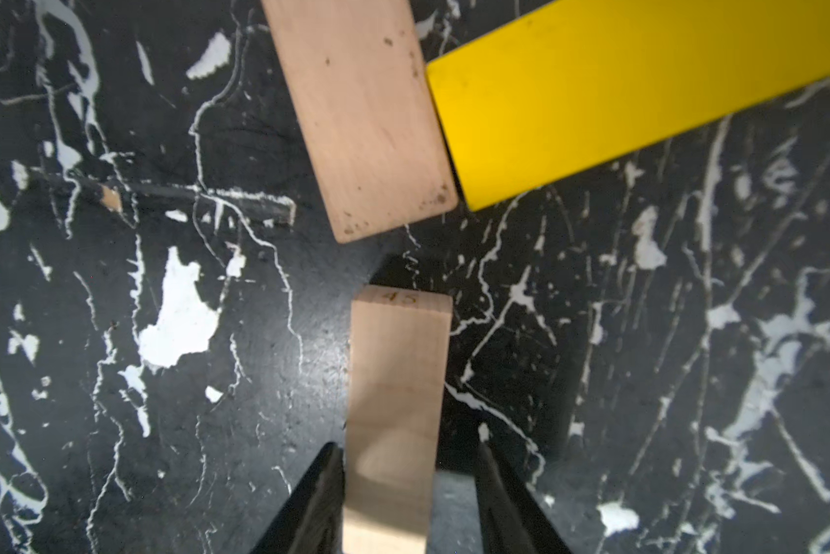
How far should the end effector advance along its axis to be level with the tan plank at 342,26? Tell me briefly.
2.0 centimetres.
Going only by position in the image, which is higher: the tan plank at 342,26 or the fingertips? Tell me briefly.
In the image, the tan plank at 342,26 appears higher than the fingertips.
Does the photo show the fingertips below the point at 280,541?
No.
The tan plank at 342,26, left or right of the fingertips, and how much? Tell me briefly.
1.5 centimetres left.
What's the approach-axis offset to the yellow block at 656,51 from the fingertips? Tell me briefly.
Roughly 0.8 centimetres.
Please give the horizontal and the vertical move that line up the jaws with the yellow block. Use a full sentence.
Move 4.4 centimetres right and 9.4 centimetres up to align with the yellow block.
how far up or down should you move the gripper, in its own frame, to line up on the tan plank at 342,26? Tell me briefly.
Offset is 9.9 centimetres up.
